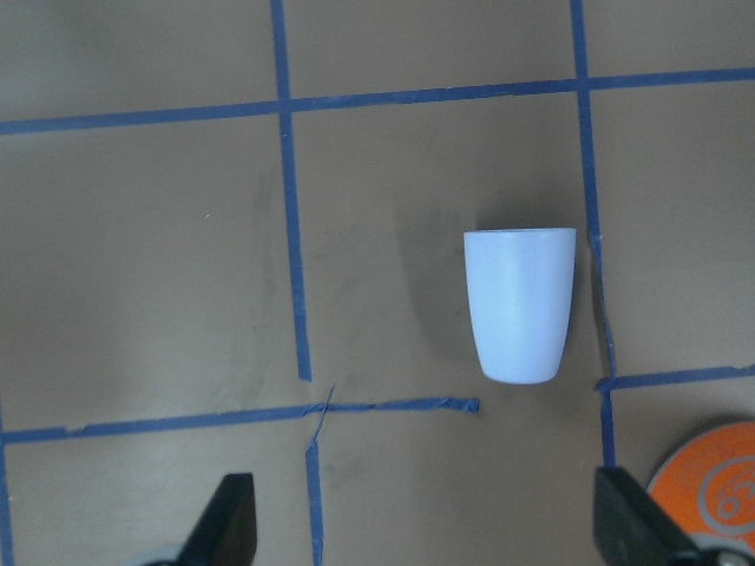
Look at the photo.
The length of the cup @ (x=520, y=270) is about 0.107 m.
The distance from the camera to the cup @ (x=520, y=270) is 0.365 m.
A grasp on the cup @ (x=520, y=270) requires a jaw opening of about 0.069 m.
